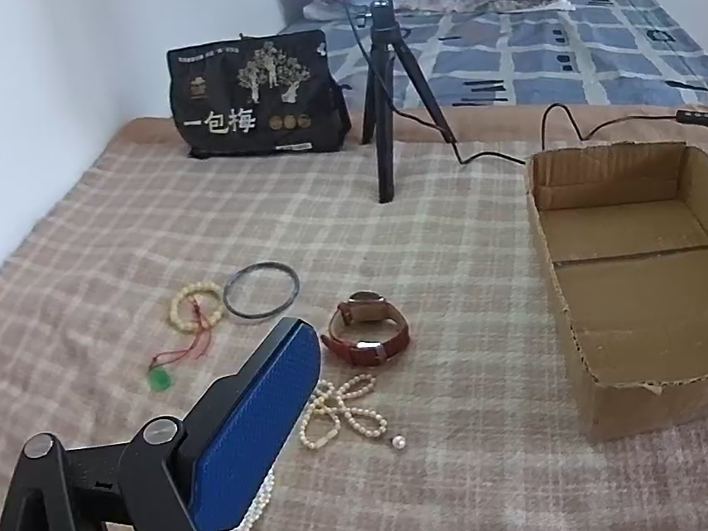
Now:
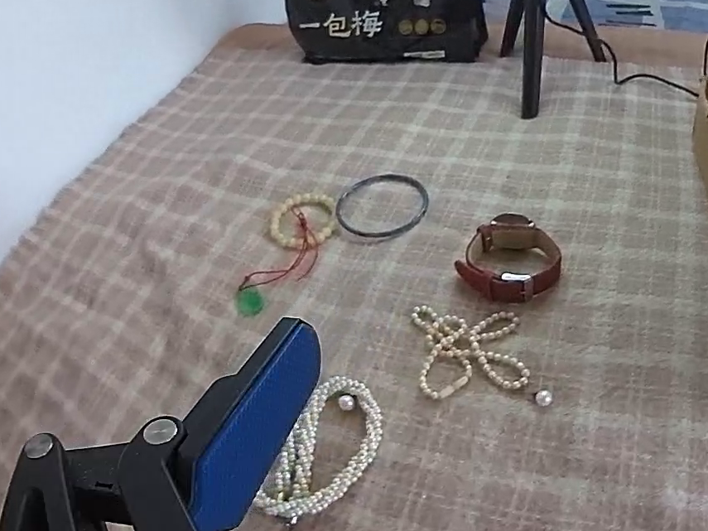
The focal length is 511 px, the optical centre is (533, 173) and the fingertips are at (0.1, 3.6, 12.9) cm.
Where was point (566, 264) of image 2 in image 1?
[414, 331]
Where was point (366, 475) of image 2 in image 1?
[265, 513]
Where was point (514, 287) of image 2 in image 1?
[369, 354]
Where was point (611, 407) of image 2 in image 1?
[455, 446]
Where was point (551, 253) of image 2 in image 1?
[399, 323]
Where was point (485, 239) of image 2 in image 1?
[345, 315]
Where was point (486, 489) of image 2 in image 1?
[359, 518]
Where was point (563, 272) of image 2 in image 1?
[411, 338]
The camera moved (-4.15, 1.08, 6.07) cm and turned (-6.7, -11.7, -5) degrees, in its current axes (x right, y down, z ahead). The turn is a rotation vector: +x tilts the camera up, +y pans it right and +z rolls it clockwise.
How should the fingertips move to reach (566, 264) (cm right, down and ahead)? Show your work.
Match in image 1: (414, 331)
Lens distortion: too large to triangulate
Estimated depth ≈ 32.1 cm
Right of the camera = (x − centre x) × depth / focal length = (566 − 533) × 32.1 / 511 = 2.1 cm
Down from the camera = (y − centre y) × depth / focal length = (264 − 173) × 32.1 / 511 = 5.7 cm
Offset = (right, down, depth) − fingertips = (2.1, 5.7, 32.1) − (0.1, 3.6, 12.9) = (2.0, 2.1, 19.2) cm
Between the fingers? no
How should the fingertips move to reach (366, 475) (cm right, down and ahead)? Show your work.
Match in image 1: (265, 513)
Lens distortion: too large to triangulate
Estimated depth ≈ 21.1 cm
Right of the camera ≈ -8.3 cm
Down from the camera ≈ 15.0 cm
Offset = (right, down, depth) − fingertips = (-8.3, 15.0, 21.1) − (0.1, 3.6, 12.9) = (-8.4, 11.4, 8.2) cm
Between the fingers? no
